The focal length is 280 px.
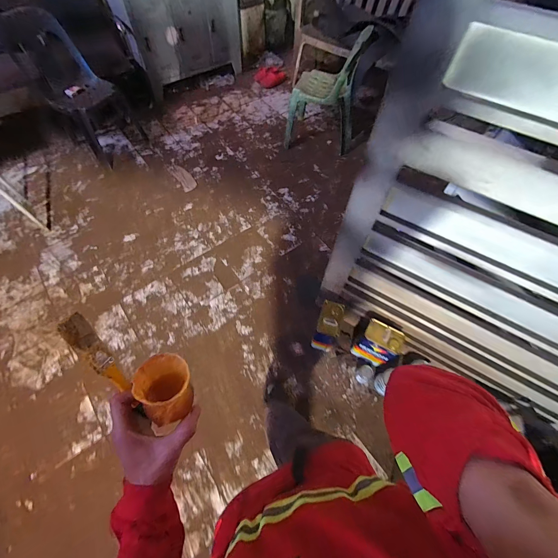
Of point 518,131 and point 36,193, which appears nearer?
point 518,131

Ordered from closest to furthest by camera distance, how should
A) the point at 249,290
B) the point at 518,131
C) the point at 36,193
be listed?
the point at 518,131 < the point at 249,290 < the point at 36,193

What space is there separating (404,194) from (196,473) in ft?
4.520

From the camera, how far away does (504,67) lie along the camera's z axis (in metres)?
0.520

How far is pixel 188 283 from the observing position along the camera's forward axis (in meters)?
1.718

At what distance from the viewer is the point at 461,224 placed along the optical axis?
0.805 metres

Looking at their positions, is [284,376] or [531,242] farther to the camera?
[284,376]

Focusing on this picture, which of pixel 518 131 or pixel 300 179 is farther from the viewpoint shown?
pixel 300 179

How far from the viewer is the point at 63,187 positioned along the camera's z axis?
212.5 centimetres

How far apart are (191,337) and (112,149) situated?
180.1 cm

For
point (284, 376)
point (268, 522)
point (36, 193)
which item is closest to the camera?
point (268, 522)

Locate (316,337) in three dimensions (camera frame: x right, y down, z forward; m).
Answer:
(0.205, 0.320, 1.561)

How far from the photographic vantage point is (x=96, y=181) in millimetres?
2141

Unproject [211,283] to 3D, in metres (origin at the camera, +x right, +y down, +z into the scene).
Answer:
(-0.411, 0.029, 1.722)

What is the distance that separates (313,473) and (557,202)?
0.758m

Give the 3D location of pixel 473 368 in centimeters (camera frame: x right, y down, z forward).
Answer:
(86.1, 39.6, 125.7)

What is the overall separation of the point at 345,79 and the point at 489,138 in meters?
1.709

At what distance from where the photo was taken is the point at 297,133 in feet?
7.638

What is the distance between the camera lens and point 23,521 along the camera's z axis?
1147mm

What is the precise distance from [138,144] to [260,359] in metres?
2.046

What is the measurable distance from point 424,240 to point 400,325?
563 millimetres

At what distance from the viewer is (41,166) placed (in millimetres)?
2197

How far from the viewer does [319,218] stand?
2034mm
